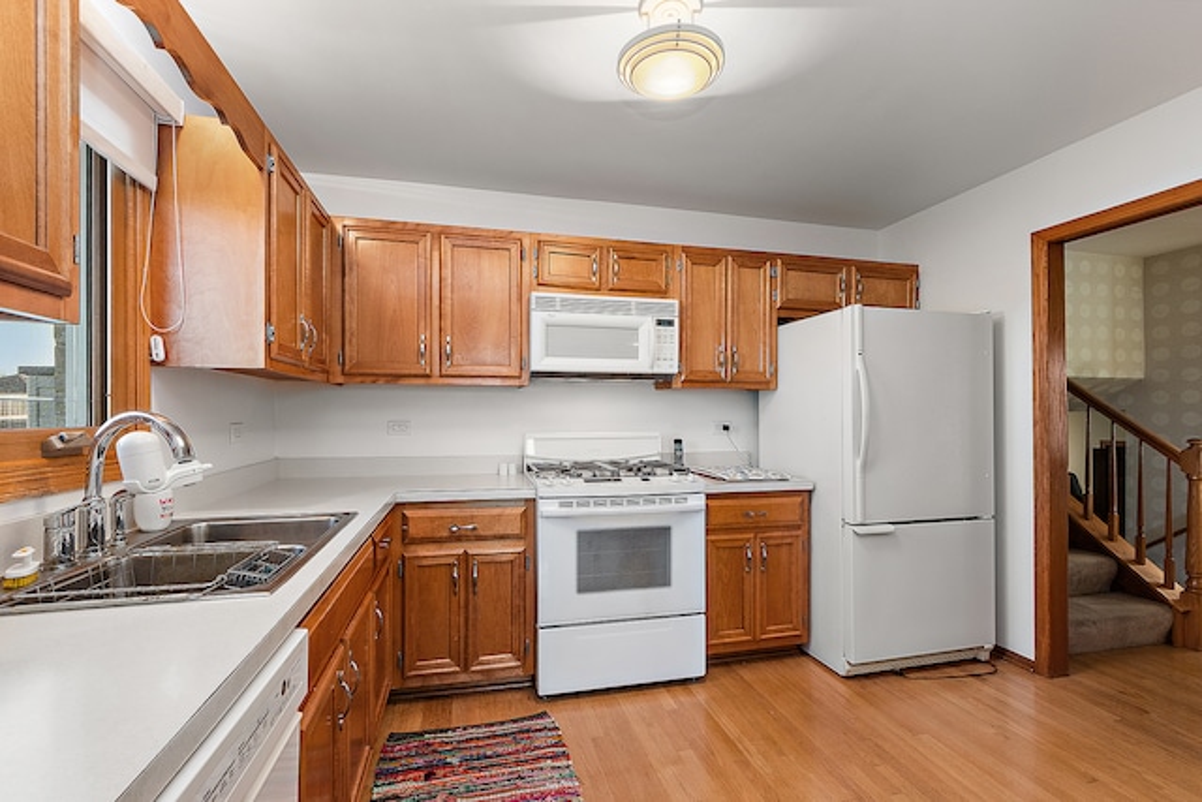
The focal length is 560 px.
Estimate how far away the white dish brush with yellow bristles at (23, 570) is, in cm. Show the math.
Edge pixels: (21, 547), (21, 588)
Actual size ≈ 8.6 cm
Size in the image = 588 − 547 = 41 px
Depth = focal length × actual size ÷ size in the image = 560 × 8.6 ÷ 41 = 117.5 cm
